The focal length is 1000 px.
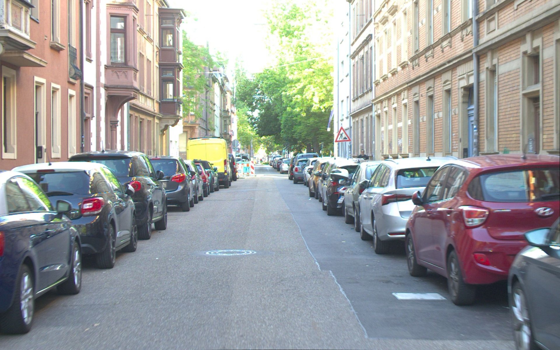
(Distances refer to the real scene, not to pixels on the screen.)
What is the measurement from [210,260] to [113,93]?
87.5 feet

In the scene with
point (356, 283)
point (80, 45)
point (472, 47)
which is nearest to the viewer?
point (356, 283)

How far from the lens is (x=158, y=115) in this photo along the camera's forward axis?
186ft

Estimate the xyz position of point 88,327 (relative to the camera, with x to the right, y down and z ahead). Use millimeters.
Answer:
(-1684, 1376, 8854)

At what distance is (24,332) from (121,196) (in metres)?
5.77

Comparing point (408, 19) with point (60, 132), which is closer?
point (60, 132)

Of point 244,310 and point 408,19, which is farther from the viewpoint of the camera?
point 408,19

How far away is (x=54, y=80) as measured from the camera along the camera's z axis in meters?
29.3

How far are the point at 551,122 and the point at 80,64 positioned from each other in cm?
1863

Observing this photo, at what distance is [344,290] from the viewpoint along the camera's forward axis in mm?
11164

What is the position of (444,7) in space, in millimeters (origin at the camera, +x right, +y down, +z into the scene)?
(5424, -5321, 32663)

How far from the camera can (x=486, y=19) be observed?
2583 centimetres

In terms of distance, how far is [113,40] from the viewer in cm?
3954

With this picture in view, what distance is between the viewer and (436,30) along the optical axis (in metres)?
34.2

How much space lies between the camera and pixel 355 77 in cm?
6732

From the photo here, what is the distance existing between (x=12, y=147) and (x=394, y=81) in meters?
24.8

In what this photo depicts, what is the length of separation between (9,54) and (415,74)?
21.5 m

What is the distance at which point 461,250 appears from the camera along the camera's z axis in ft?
34.2

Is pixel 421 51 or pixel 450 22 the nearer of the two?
pixel 450 22

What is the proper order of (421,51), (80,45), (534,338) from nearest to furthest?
(534,338)
(80,45)
(421,51)

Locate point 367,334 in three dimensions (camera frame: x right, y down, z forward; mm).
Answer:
(777, 1406, 8691)

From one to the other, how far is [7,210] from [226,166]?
4016 cm

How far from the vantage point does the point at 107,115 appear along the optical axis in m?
38.6
